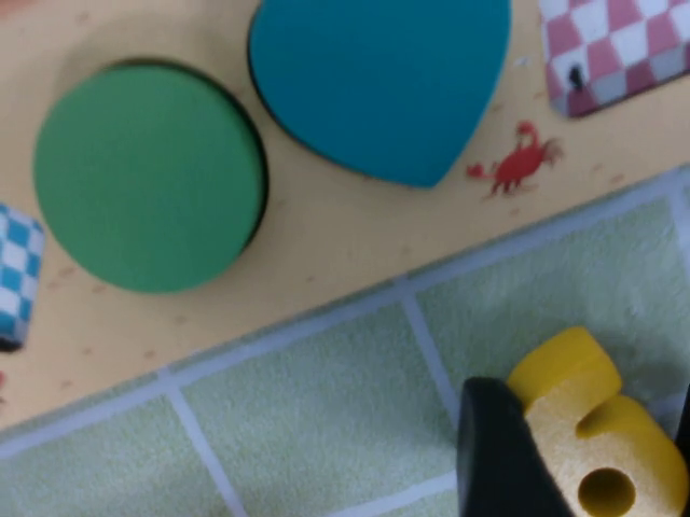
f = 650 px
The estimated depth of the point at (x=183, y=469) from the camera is 13.0 centimeters.
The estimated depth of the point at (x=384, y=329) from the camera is 12.2 centimeters.
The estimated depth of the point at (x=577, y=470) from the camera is 11.1 centimeters.
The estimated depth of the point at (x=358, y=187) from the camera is 10.7 centimeters.
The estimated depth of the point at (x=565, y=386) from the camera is 10.9 centimeters.
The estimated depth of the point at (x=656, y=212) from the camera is 11.5 centimeters.
